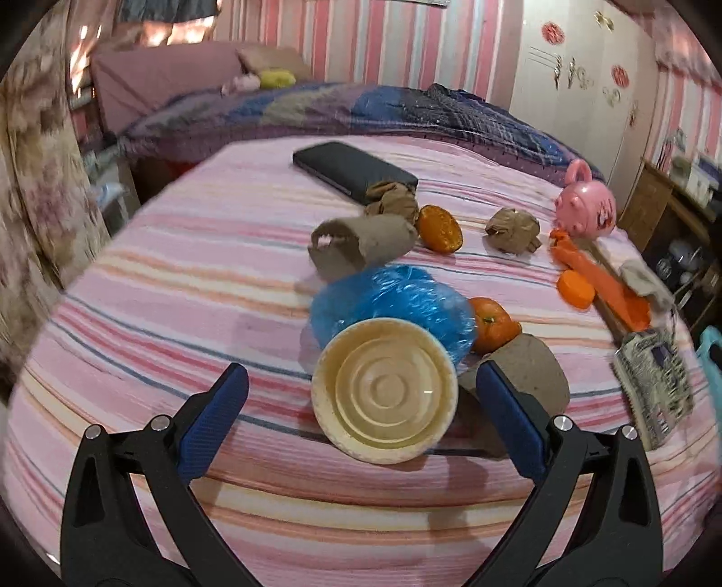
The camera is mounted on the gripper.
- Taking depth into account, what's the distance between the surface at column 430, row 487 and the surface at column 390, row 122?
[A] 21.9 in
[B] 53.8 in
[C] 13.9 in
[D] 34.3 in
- [D]
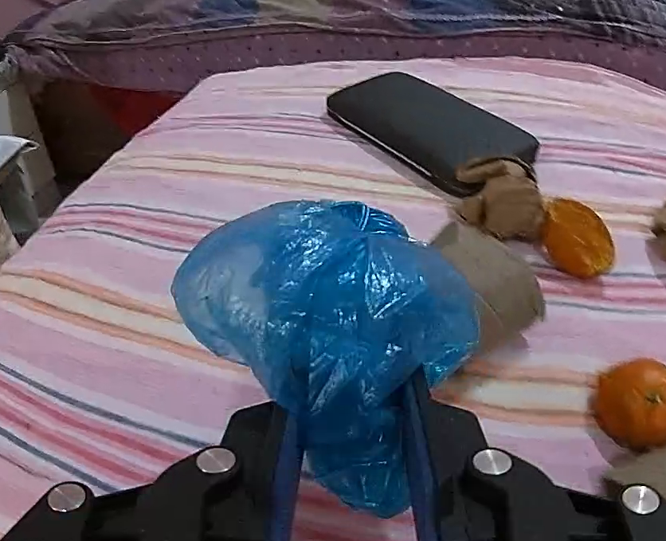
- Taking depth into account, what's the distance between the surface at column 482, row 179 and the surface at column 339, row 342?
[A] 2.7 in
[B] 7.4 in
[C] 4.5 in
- [B]
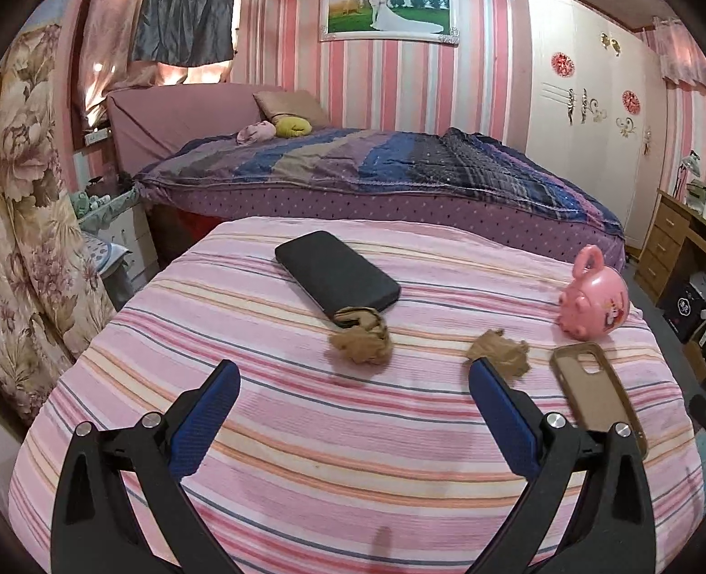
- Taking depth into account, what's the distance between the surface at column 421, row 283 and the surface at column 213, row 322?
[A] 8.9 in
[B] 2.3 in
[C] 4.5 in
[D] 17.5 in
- [A]
